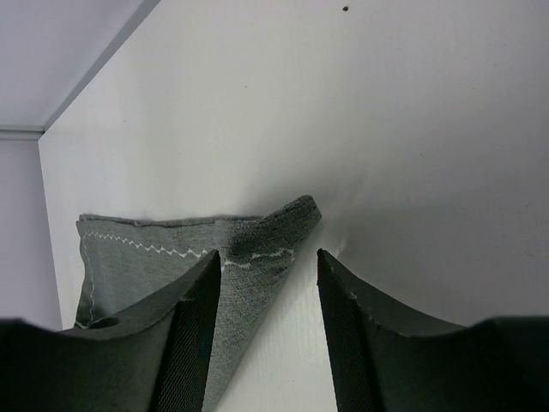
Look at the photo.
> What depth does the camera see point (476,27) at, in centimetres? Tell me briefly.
Point (476,27) sits 10.3 cm from the camera.
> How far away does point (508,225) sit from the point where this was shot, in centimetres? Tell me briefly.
Looking through the camera, point (508,225) is about 10.3 cm away.
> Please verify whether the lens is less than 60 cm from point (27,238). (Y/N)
N
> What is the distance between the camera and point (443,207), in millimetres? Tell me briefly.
Along the camera's viewing axis, point (443,207) is 116 mm out.
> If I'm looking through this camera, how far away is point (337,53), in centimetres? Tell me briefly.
The distance from the camera to point (337,53) is 14.2 cm.
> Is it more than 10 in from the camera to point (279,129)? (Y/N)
N
